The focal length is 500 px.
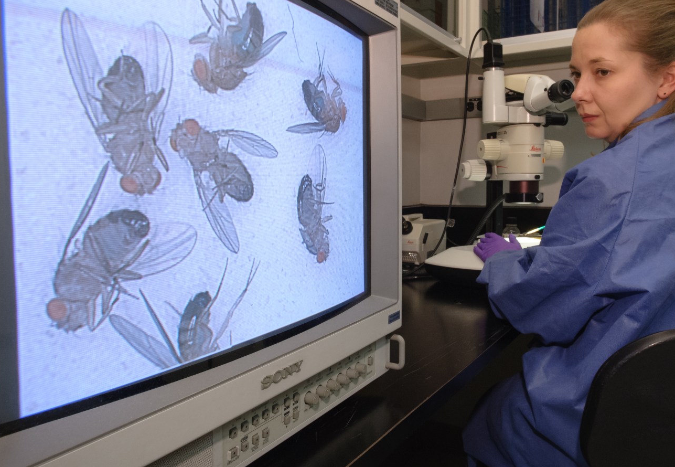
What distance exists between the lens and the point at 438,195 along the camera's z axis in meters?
2.05

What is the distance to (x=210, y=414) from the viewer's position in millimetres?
432

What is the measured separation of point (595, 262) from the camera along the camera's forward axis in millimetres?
851

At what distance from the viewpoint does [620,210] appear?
0.83m

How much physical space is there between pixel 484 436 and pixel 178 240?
34.6 inches

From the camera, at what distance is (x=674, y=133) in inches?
35.2

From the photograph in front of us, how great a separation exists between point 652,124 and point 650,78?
0.58ft

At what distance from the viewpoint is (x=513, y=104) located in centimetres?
145

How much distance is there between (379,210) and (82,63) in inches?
18.0

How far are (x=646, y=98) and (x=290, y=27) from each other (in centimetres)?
84

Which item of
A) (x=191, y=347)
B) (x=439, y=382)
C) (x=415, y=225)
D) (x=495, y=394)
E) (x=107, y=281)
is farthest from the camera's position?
(x=415, y=225)

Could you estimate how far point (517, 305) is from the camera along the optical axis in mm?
970

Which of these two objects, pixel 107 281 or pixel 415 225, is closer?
pixel 107 281

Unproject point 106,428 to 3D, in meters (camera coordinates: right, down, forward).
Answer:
(-0.16, 0.14, 0.36)

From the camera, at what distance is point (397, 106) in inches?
28.4

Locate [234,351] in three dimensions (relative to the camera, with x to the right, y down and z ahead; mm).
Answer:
(-101, 116, 495)

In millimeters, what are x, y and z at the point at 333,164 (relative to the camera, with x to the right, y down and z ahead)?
(-5, -89, 639)

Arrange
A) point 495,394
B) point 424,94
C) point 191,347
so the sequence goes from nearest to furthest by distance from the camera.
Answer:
1. point 191,347
2. point 495,394
3. point 424,94

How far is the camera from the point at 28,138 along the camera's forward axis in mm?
333

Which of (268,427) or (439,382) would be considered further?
(439,382)

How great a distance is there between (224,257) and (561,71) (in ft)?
5.69

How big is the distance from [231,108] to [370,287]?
0.37m

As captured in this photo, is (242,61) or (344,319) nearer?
(242,61)
